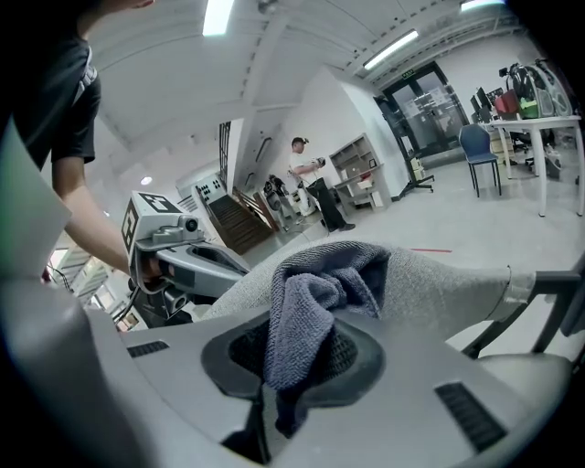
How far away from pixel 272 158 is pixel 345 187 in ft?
9.34

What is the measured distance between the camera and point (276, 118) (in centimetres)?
292.4

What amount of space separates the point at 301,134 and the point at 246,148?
1.73 meters

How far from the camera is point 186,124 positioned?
1438 millimetres

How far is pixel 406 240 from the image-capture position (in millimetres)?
1220

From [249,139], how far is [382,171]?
3.40 metres

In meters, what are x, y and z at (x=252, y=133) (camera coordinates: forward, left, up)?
(3.112, 1.164, 2.712)

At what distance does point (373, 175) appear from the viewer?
2056mm

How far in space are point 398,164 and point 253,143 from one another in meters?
3.82

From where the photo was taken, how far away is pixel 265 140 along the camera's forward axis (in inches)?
123.64

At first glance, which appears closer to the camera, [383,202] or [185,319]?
[185,319]

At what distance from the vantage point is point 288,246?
90.60 inches

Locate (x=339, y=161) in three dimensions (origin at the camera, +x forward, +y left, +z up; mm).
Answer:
(2668, -917, 1581)

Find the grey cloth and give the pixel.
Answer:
(311, 301)

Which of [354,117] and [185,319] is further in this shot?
[354,117]

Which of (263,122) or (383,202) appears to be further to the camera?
(263,122)

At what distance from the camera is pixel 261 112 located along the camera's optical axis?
248.7 centimetres

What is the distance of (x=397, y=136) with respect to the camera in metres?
1.74
